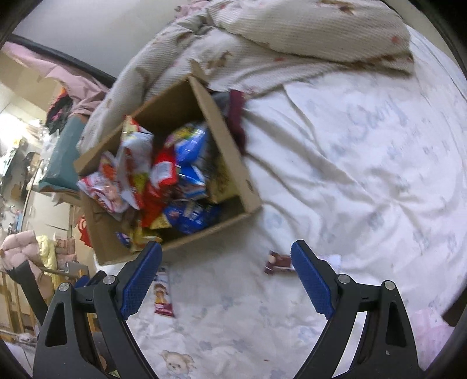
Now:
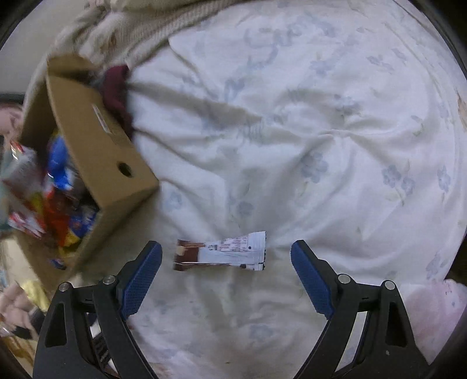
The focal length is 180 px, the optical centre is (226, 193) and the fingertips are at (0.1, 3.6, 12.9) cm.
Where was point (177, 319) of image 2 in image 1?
[239, 315]
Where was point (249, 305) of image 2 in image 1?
[309, 308]
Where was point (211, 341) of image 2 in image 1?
[261, 338]
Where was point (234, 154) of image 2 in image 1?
[332, 201]
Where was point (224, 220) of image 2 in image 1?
[316, 243]
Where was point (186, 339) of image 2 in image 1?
[237, 335]
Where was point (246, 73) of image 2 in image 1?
[347, 144]
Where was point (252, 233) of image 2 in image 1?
[333, 255]
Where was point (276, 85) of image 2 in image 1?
[365, 160]
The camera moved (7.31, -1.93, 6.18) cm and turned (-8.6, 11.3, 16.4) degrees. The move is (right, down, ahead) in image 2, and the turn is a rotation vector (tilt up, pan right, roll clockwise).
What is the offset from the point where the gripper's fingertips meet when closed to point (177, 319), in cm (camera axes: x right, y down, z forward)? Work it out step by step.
Match in image 1: (239, 315)
Lens distortion: too large to triangulate
Depth by eye ≈ 16.7 cm
Right of the camera ≈ -5.6 cm
Down from the camera ≈ 14.7 cm
From the fingertips = (right, down, depth) - fingertips = (-5.6, 14.7, 16.7) - (0.1, 3.6, 12.9) = (-5.7, 11.1, 3.8) cm
Would closing now pinch that exact spot? no
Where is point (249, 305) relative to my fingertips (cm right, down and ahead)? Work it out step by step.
Match in image 1: (309, 308)
Lens distortion: too large to triangulate
Depth by eye ≈ 13.9 cm
Right of the camera ≈ 2.1 cm
Down from the camera ≈ 10.0 cm
From the fingertips = (right, down, depth) - fingertips = (2.1, 10.0, 13.9) - (0.1, 3.6, 12.9) = (2.0, 6.4, 1.0) cm
Would closing now pinch that exact spot? no
